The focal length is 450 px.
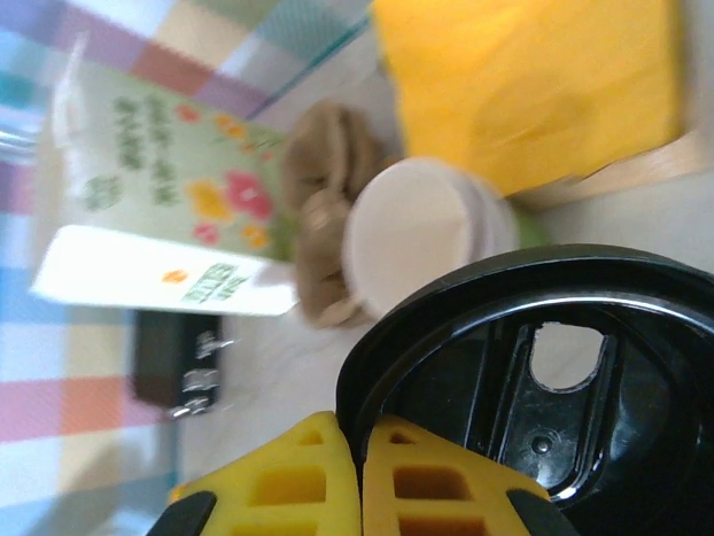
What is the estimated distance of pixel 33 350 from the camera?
2.270 feet

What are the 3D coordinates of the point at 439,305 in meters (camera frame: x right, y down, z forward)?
(0.015, 0.007, 0.080)

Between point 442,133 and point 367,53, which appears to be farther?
point 367,53

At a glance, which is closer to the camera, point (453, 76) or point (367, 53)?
point (453, 76)

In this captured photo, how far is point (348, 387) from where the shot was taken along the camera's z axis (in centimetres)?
8.3

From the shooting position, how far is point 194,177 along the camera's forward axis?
1.401ft

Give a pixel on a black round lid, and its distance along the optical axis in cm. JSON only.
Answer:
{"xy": [565, 374], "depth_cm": 31.5}

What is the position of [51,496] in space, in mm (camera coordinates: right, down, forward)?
(-463, 346, 668)

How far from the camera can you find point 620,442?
0.328ft

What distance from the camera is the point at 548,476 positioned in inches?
4.07

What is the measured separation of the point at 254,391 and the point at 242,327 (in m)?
0.09

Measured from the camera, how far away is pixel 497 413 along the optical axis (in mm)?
100

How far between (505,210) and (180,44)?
1.629 feet

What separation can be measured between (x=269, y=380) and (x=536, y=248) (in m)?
0.54

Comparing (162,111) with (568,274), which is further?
(162,111)

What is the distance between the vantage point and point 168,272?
1.351ft

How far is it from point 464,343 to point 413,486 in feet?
0.11

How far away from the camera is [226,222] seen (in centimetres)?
43.0
